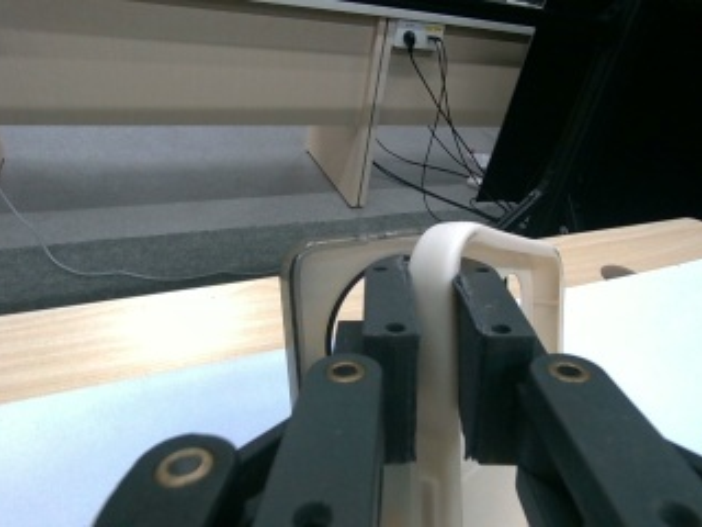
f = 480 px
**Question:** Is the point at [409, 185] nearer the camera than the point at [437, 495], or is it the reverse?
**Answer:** point at [437, 495]

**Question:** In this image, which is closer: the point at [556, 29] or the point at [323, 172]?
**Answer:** point at [556, 29]

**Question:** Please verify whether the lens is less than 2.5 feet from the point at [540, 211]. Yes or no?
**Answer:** No.

